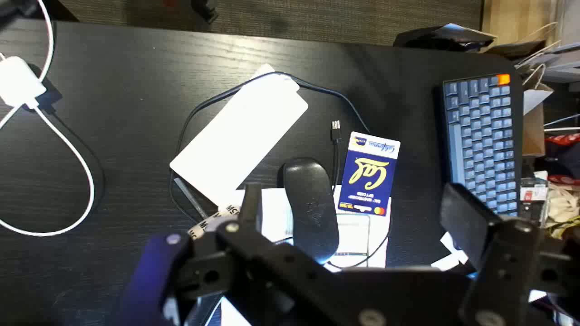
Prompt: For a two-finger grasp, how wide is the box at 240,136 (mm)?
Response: Probably around 95 mm.

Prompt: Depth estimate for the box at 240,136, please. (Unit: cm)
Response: Approximately 50.0 cm.

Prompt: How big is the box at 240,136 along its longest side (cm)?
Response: About 21.9 cm.

